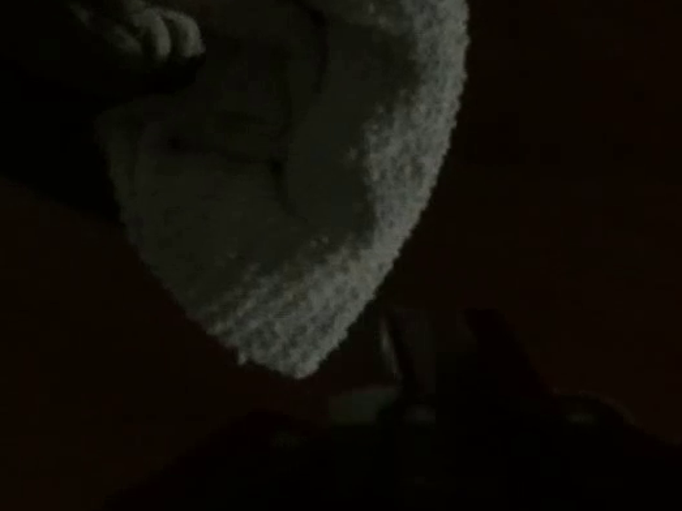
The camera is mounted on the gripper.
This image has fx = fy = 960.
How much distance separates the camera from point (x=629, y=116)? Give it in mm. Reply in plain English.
Along the camera's viewing axis, point (x=629, y=116) is 337 millimetres out.
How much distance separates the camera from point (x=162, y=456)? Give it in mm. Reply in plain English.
Along the camera's viewing axis, point (x=162, y=456) is 384 millimetres out.
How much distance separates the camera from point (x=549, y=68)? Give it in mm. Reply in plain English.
Along the camera's viewing axis, point (x=549, y=68) is 332 millimetres out.
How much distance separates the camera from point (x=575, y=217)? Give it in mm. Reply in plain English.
Along the camera's viewing axis, point (x=575, y=217) is 349 millimetres out.
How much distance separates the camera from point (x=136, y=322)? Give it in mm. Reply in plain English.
Along the camera's viewing axis, point (x=136, y=322) is 364 millimetres out.
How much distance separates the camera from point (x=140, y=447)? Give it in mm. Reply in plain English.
Along the camera's viewing axis, point (x=140, y=447) is 383 millimetres out.
